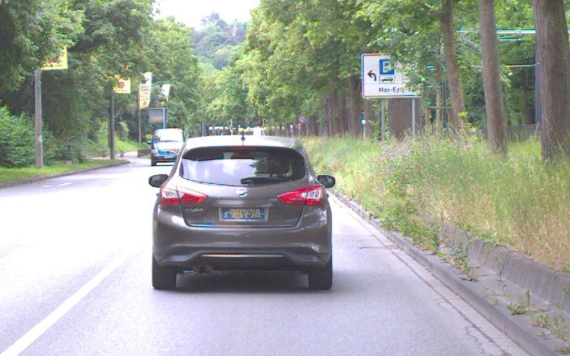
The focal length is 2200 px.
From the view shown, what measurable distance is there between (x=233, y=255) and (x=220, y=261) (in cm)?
14

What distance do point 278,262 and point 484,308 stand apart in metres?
1.99

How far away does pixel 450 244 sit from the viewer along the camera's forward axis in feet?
87.1

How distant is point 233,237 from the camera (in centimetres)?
2031

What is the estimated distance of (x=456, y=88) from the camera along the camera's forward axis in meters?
57.0

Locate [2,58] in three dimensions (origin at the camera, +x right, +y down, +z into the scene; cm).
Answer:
(-946, -397, 7371)

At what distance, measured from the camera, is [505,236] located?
24046 mm

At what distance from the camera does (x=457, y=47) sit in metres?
56.1

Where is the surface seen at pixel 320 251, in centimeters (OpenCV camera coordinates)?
(33, 68, 2046)

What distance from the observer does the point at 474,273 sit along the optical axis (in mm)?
22814

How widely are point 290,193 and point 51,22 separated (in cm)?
5028

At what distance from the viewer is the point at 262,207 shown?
67.0ft

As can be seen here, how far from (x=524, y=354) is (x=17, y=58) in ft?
197

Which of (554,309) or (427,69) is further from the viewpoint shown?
(427,69)

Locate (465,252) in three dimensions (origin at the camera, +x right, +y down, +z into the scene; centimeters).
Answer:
(215, 88, 2626)

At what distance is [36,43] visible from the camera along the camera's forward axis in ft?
235

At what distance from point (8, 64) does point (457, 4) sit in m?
31.9

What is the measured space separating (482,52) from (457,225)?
2380 cm

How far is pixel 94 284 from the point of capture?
22633 millimetres
